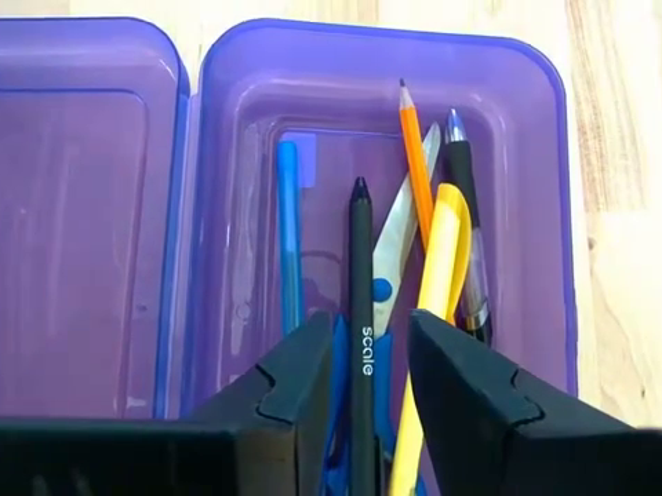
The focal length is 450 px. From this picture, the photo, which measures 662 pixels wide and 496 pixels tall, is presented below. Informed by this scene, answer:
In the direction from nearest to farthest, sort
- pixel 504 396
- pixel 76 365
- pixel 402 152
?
pixel 504 396
pixel 76 365
pixel 402 152

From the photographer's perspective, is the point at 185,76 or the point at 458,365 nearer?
the point at 458,365

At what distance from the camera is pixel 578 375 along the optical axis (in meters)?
0.202

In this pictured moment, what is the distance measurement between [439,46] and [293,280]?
0.391 feet

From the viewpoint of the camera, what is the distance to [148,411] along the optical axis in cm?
17.8

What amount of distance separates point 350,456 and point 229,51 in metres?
0.174

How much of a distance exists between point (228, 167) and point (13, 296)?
104mm

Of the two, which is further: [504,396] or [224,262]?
[224,262]

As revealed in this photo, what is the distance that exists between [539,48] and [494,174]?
0.075 meters

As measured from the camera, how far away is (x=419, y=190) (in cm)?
19.5

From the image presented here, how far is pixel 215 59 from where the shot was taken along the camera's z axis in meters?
0.189

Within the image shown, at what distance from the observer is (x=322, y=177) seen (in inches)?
7.92

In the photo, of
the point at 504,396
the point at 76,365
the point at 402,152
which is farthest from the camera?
the point at 402,152

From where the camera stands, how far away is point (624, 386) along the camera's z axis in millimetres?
204

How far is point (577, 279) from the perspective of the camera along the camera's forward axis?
0.208m

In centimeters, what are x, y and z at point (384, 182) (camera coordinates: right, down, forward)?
(2.4, -2.9, 20.3)

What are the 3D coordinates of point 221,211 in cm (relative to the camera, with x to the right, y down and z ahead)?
(-4.8, -1.6, 19.3)

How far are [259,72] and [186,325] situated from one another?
116 mm

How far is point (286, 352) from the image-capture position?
0.263 feet

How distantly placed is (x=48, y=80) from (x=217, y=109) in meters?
0.075

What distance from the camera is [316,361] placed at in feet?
0.251

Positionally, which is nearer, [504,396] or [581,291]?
[504,396]

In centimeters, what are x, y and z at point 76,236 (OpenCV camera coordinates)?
(-10.8, -0.5, 18.4)
